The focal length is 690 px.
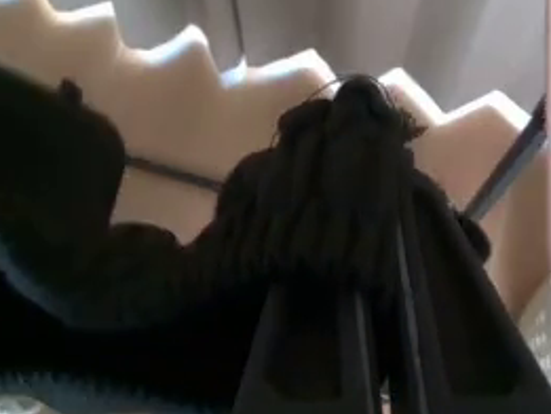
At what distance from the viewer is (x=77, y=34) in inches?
56.43

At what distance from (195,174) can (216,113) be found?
0.447 feet

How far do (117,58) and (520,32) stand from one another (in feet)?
2.59

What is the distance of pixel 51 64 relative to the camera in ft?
4.63

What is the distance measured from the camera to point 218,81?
1393 mm

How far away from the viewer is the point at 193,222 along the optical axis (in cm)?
129.6

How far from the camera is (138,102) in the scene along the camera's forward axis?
138.1 cm

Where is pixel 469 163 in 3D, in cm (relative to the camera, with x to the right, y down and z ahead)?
(38.2, -8.6, 131.8)

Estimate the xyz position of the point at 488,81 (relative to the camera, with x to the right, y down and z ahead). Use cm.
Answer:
(39.2, -23.1, 123.0)

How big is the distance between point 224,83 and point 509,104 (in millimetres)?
568

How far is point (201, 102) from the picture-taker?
4.521 feet

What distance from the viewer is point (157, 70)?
140.3 cm

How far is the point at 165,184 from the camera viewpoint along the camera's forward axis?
1.32 metres

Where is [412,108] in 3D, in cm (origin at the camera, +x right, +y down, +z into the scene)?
(27.5, -19.6, 134.6)

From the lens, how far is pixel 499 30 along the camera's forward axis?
1078 millimetres
